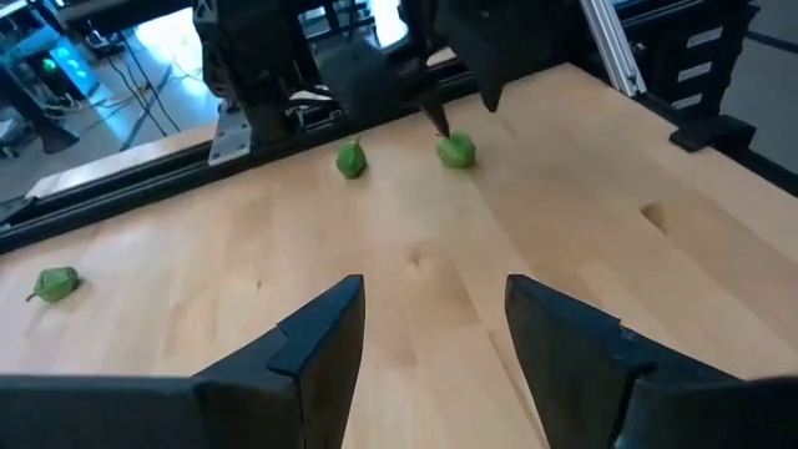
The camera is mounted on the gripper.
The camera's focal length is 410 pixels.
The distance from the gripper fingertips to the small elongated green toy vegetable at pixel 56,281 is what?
16.8 in
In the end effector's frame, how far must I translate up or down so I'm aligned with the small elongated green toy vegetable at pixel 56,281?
down 4.7 in
